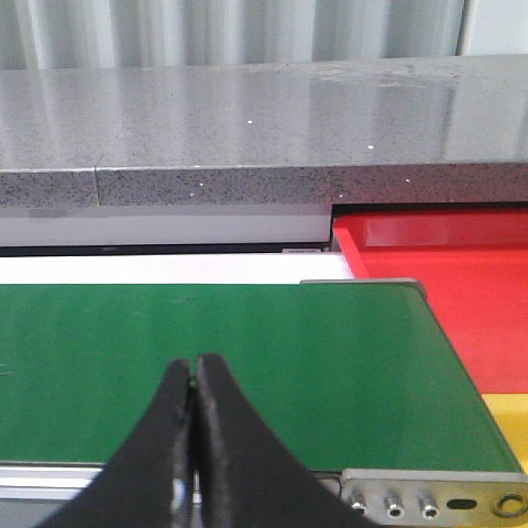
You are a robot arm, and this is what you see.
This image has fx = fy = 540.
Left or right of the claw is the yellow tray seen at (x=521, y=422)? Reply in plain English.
Right, I think.
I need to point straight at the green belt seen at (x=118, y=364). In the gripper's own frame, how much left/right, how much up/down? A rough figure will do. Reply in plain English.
Aligning the claw with the green belt seen at (x=118, y=364) in the tool frame takes 4 centimeters to the left and 9 centimeters down.
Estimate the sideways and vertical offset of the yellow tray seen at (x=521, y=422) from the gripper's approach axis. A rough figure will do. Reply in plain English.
Go 18 centimeters to the right and 12 centimeters down.
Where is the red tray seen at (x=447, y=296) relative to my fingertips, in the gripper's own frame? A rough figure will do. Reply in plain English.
Measured from the fingertips in the gripper's frame, the red tray seen at (x=447, y=296) lies 21 centimeters to the right, 13 centimeters down and 33 centimeters forward.
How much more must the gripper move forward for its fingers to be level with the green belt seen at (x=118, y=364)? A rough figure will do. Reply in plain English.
It's 15 centimeters.
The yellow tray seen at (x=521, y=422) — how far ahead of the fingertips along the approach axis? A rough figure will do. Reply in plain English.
About 15 centimeters.
